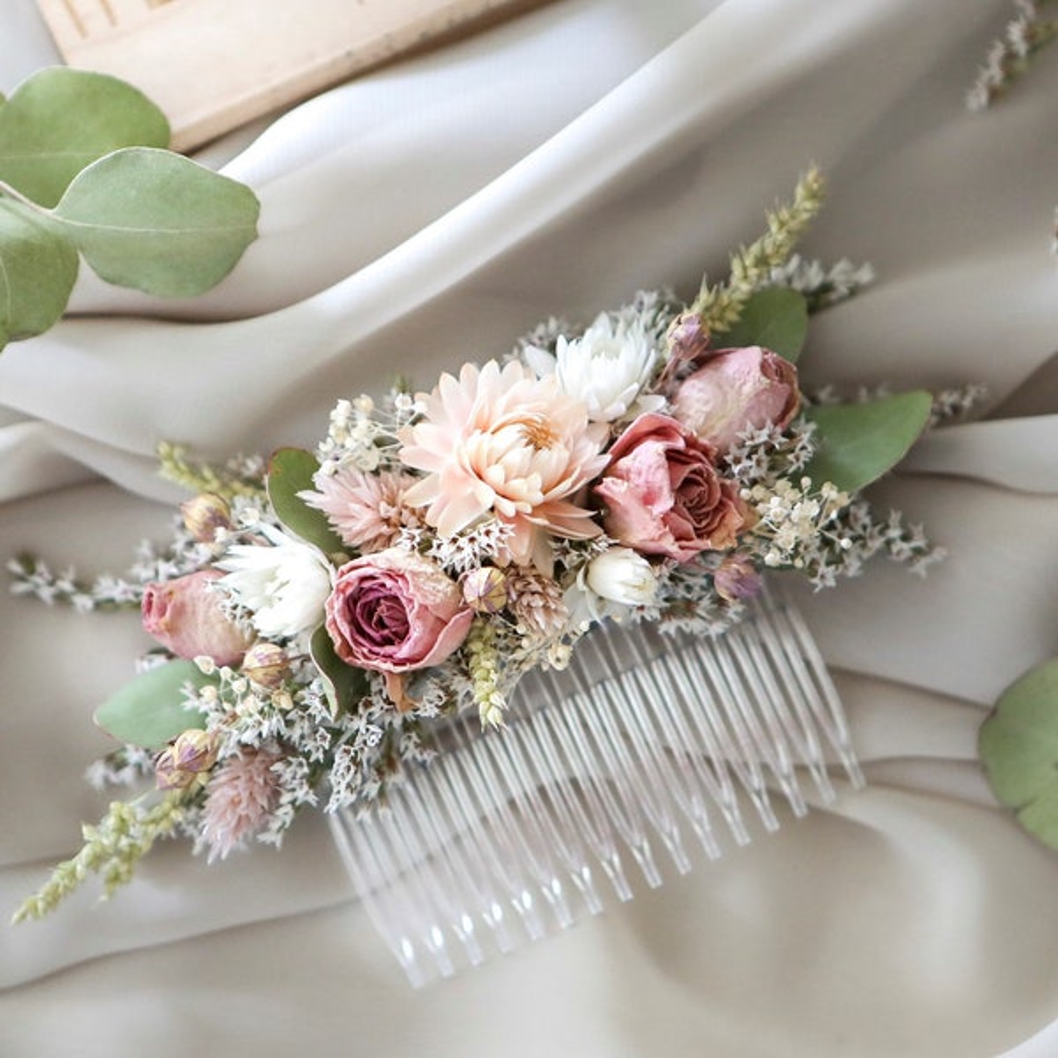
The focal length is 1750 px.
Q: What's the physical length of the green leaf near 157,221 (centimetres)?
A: 3.0 cm.
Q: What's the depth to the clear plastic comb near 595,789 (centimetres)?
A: 29.2 cm.
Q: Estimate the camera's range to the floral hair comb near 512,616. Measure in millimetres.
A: 261 mm.
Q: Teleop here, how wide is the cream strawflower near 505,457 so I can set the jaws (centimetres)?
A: 3.2 cm.
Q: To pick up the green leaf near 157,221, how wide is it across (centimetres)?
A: 2.1 cm.
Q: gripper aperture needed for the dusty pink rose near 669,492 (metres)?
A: 0.022 m.
